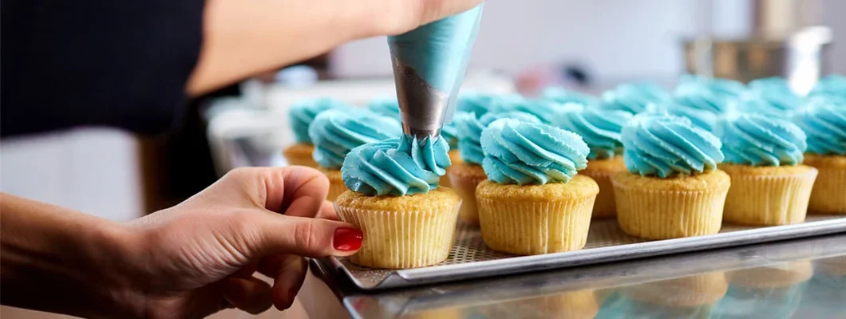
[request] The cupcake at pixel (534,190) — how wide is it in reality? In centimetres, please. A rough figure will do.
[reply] Somewhere near 7 centimetres.
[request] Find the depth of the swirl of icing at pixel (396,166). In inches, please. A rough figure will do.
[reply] I'd say 26 inches.
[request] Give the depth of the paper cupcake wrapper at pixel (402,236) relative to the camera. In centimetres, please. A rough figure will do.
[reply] The depth is 67 centimetres.
